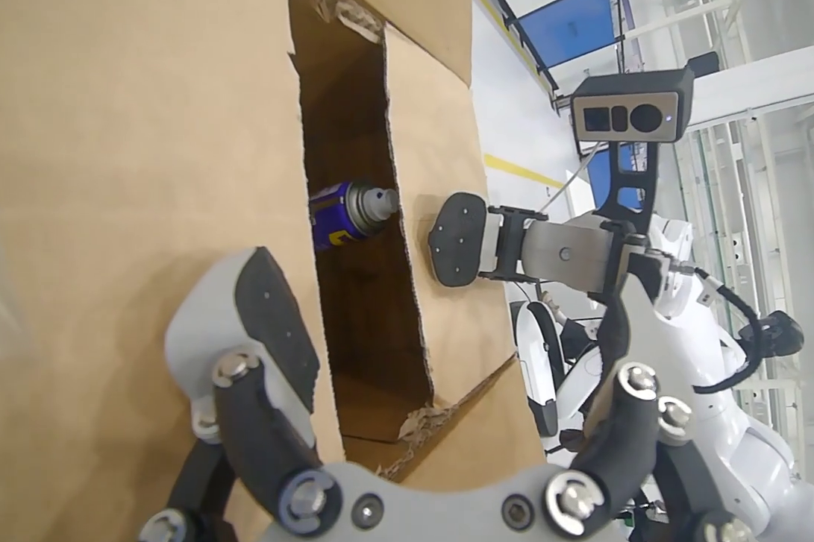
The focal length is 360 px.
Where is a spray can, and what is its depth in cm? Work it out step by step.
Pixel: (348, 214)
Edge pixels: (345, 182), (361, 239)
Apparent size = √((361 − 345)² + (239 − 182)²) = 59 px
Real size ≈ 4.0 cm
Depth = focal length × real size / apparent size = 360 × 4.0 / 59 = 24.4 cm
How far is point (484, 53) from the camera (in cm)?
289.7
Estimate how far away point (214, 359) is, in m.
0.076
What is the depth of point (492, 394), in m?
0.240
